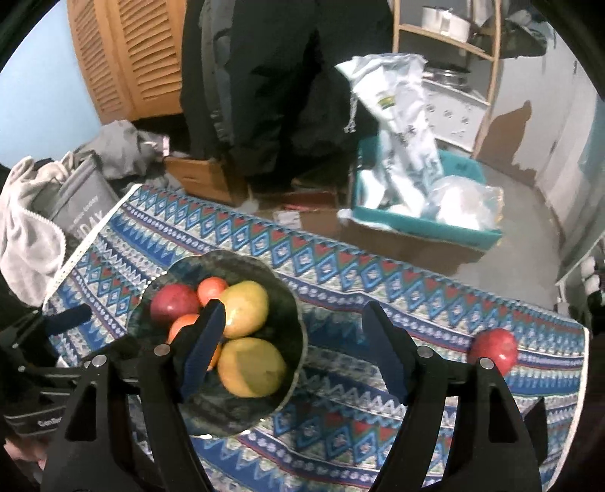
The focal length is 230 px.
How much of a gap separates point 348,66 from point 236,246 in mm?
364

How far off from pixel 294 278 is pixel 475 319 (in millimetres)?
278

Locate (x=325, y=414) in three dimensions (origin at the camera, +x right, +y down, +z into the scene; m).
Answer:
(0.035, 0.179, 0.197)

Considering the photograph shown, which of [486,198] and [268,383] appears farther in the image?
[486,198]

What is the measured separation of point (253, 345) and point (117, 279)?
1.039 ft

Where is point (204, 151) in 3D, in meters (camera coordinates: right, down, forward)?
(-0.241, -0.257, 0.572)

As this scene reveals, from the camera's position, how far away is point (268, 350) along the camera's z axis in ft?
0.728

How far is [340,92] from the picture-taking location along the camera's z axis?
1.322 ft

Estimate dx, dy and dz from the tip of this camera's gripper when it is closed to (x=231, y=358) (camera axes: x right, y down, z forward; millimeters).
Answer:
(-64, 80, 83)

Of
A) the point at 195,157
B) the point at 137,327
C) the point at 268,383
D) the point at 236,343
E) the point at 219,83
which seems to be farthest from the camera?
the point at 195,157

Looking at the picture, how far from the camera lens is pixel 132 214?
427 millimetres

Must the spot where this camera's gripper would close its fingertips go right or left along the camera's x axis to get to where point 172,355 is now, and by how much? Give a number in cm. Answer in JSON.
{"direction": "left", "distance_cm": 4.5}

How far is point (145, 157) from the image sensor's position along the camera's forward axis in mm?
690

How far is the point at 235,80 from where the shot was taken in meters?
0.369

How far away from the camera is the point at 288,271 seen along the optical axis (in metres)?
0.329

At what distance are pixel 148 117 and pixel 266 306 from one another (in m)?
0.851

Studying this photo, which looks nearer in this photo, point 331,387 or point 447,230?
point 331,387

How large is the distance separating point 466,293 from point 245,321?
0.303m

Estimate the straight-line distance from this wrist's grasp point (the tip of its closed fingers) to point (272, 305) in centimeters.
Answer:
15.9

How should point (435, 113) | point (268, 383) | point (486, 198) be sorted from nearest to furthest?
point (268, 383) < point (486, 198) < point (435, 113)

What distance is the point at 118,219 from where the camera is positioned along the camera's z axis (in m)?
0.405

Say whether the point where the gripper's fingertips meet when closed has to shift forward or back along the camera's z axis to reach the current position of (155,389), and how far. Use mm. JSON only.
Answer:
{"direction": "back", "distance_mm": 77}

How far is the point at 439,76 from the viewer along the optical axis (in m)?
0.450

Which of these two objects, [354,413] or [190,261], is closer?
[354,413]

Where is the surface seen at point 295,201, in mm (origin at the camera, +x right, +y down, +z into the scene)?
(9, -141, 743)

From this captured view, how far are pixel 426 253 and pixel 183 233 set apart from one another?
49.1 centimetres

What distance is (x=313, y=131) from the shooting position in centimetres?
51.4
